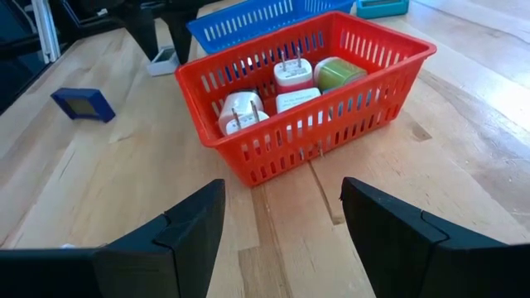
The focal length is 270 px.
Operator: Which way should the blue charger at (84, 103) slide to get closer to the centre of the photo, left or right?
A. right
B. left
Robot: A. right
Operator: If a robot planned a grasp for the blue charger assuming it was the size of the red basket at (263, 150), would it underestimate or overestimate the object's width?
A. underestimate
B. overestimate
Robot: B. overestimate
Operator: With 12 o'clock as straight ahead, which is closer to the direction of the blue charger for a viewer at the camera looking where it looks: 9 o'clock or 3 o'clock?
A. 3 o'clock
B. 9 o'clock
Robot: B. 9 o'clock
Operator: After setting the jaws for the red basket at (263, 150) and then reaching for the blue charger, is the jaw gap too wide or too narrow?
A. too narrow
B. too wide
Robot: B. too wide
